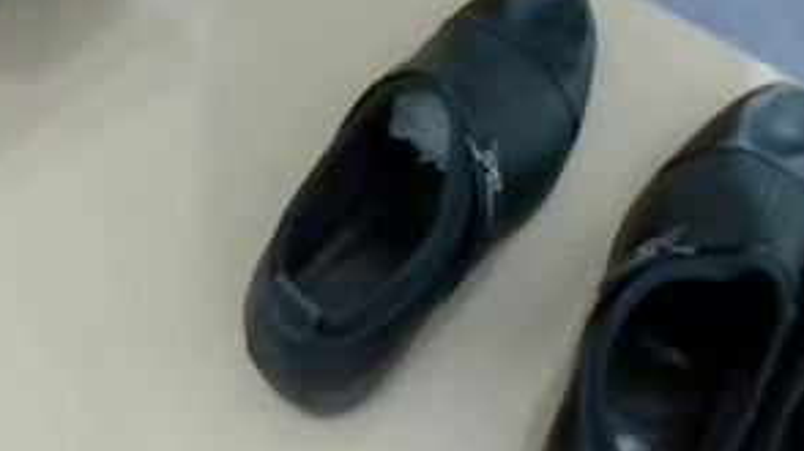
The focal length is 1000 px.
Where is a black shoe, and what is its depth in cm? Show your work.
Position in the image: (455, 146)
Endpoints: (348, 116), (490, 245)
Span in pixels = √((490 − 348)² + (245 − 116)²) = 192 px
Physical span ≈ 8.4 cm
Distance = focal length × physical span / span in pixels = 1000 × 8.4 / 192 = 43.8 cm
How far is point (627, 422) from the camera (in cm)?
43.3
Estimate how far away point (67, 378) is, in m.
0.466
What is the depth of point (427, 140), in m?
0.434
